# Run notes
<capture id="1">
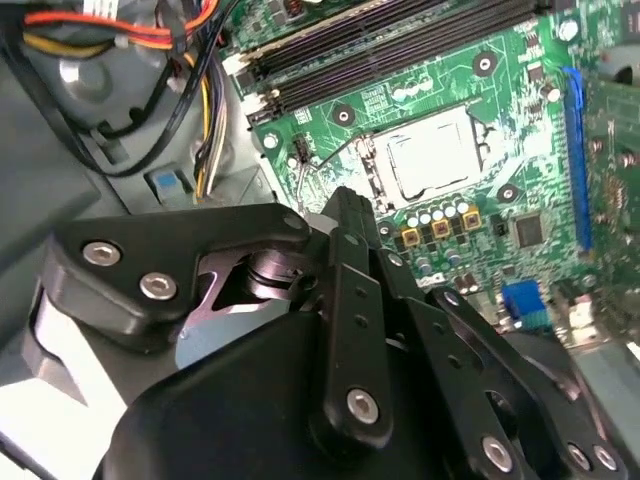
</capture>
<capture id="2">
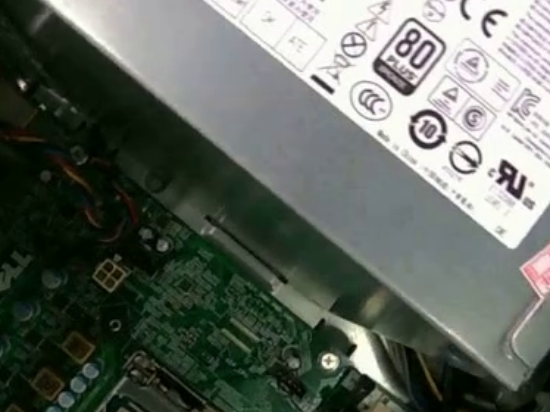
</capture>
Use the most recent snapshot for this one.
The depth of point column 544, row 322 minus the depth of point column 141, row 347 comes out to -12.7 centimeters.
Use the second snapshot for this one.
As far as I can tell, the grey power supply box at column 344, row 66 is 10.3 centimeters from the camera.
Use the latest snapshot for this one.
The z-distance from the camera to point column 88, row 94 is 17.4 centimeters.
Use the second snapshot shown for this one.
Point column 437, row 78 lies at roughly 10.5 centimeters from the camera.
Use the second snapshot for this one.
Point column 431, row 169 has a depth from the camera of 10.4 centimeters.
